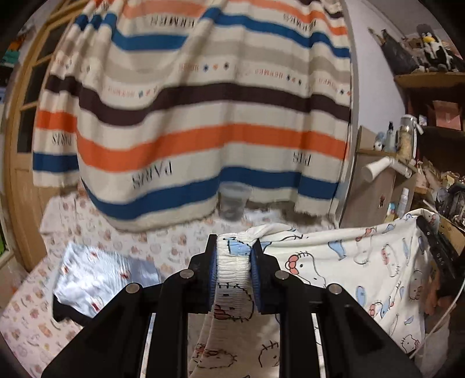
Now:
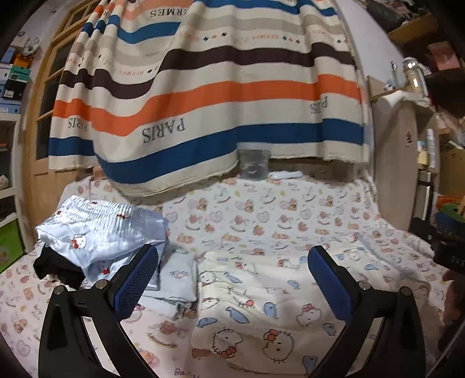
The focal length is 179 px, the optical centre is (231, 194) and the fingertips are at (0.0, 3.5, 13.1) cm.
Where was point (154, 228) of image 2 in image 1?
[151, 281]
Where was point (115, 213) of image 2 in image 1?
[118, 272]
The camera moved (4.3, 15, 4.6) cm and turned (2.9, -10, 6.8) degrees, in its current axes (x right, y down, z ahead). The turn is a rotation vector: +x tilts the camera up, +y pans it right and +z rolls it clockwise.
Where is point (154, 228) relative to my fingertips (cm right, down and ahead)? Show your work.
In image 1: (151, 281)
Lens distortion: too large to triangulate
Estimated depth ≈ 25.9 cm
Right of the camera ≈ -12.1 cm
Down from the camera ≈ 5.4 cm
From the fingertips = (right, down, depth) - fingertips = (-12.1, 5.4, 25.9) - (0.0, 3.5, 13.1) = (-12.1, 1.9, 12.8) cm
Between the fingers? no
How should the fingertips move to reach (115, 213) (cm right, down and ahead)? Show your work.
In image 1: (118, 272)
Lens distortion: too large to triangulate
Estimated depth ≈ 24.2 cm
Right of the camera ≈ -18.6 cm
Down from the camera ≈ 3.2 cm
From the fingertips = (right, down, depth) - fingertips = (-18.6, 3.2, 24.2) - (0.0, 3.5, 13.1) = (-18.6, -0.3, 11.1) cm
Between the fingers? no
